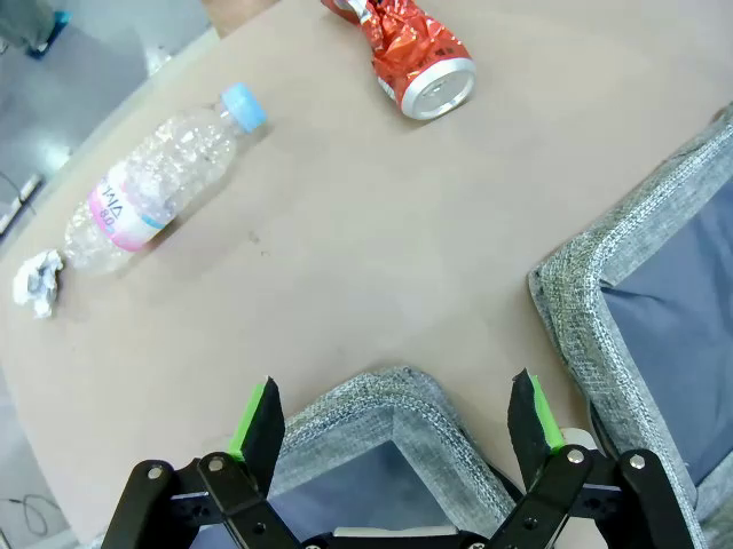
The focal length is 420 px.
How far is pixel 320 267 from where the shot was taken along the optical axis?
0.833ft

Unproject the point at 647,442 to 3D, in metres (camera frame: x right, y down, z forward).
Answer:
(0.114, 0.066, 0.135)

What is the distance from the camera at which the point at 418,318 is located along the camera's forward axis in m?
0.241

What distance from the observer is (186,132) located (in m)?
0.234

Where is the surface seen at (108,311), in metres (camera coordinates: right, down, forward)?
(-0.204, 0.023, 0.280)

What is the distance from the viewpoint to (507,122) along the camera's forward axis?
0.244 meters

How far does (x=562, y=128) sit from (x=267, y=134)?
19.9 cm

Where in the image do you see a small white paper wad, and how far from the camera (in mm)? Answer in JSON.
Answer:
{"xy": [38, 281], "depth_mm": 271}

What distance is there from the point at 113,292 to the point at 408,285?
0.736 ft

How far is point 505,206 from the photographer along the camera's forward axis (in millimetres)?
239

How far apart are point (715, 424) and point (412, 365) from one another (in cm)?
21.2

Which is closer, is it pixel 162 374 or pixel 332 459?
pixel 332 459

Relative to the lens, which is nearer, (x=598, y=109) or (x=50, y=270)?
(x=598, y=109)

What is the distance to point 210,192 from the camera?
27.3cm

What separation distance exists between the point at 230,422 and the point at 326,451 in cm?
7.1

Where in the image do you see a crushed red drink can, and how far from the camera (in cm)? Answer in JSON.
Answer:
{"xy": [407, 57], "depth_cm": 21.5}

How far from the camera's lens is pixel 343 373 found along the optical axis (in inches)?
9.61

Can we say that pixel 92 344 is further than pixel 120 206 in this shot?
Yes

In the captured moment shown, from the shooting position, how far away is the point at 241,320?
259mm
